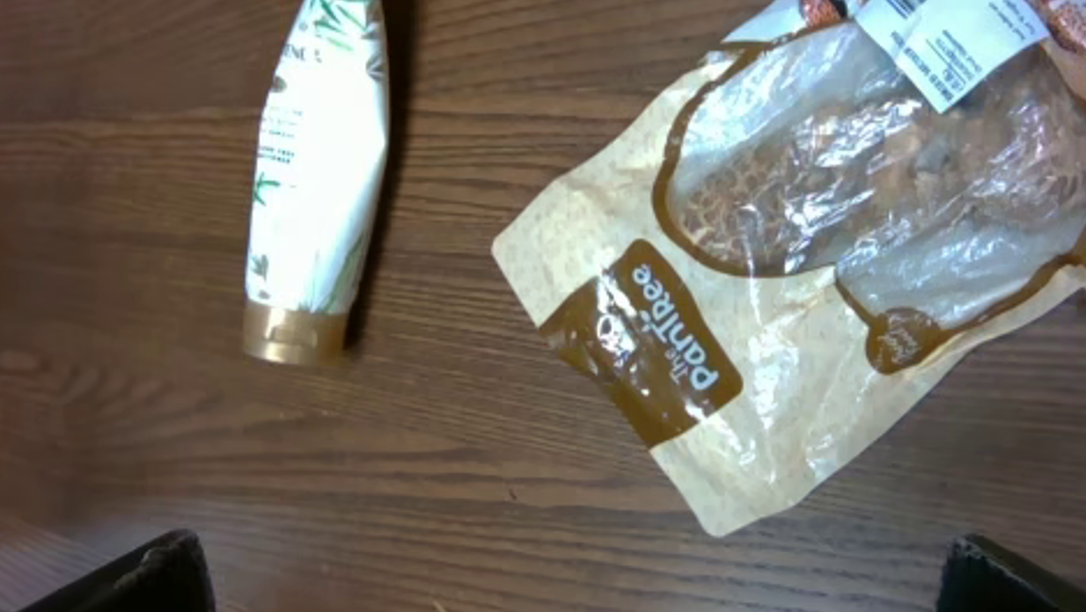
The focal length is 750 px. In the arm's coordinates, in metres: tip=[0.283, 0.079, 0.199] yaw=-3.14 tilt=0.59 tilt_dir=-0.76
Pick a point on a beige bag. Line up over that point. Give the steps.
Beige bag: at (904, 172)
Spot straight below the gripper: (803, 382)
Gap right in the picture ≈ 0.030 m
Gap up in the picture ≈ 0.070 m
Picture right, in the arm's axes = (cos(yaw), sin(yaw)) = (cos(-3.14), sin(-3.14)) = (-1.000, -0.002)
Picture up, in the arm's axes = (-sin(yaw), cos(yaw)) = (0.002, -1.000)
Move = gap right × picture right + gap up × picture up = 0.030 × (-1.000, -0.002) + 0.070 × (0.002, -1.000) = (-0.030, -0.070) m
New position = tip + move = (0.283, 0.079) + (-0.030, -0.070) = (0.253, 0.009) m
Length of the move = √((-0.030)² + (-0.070)²) = 0.076 m
Lined up before the move (within 0.02 m)? 0.076 ≥ 0.02, so no
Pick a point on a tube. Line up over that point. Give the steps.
Tube: at (323, 135)
Spot straight below the gripper: (803, 382)
Gap right in the picture ≈ -0.214 m
Gap up in the picture ≈ 0.099 m
Picture right, in the arm's axes = (cos(yaw), sin(yaw)) = (cos(-3.14), sin(-3.14)) = (-1.000, -0.002)
Picture up, in the arm's axes = (-sin(yaw), cos(yaw)) = (0.002, -1.000)
Move = gap right × picture right + gap up × picture up = -0.214 × (-1.000, -0.002) + 0.099 × (0.002, -1.000) = (0.214, -0.099) m
New position = tip + move = (0.283, 0.079) + (0.214, -0.099) = (0.497, -0.020) m
Length of the move = √(0.214² + (-0.099)²) = 0.236 m
Lined up before the move (within 0.02 m)? 0.236 ≥ 0.02, so no
